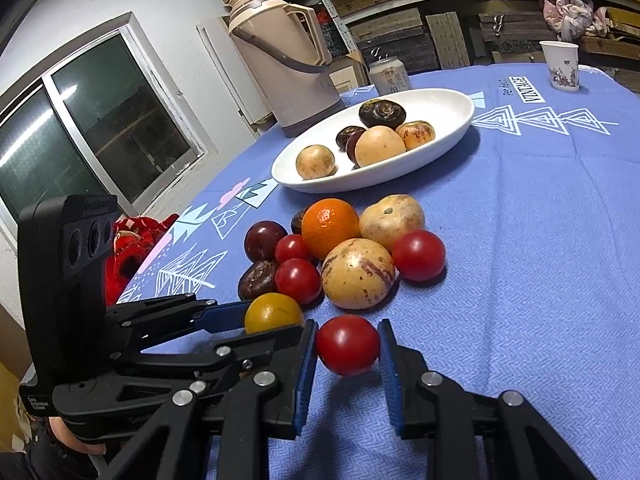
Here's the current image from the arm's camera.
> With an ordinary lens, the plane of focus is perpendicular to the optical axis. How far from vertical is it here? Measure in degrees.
34°.
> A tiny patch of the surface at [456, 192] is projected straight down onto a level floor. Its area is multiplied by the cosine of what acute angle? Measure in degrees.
0°.
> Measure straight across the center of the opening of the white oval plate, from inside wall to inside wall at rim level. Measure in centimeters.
24.4 centimeters.
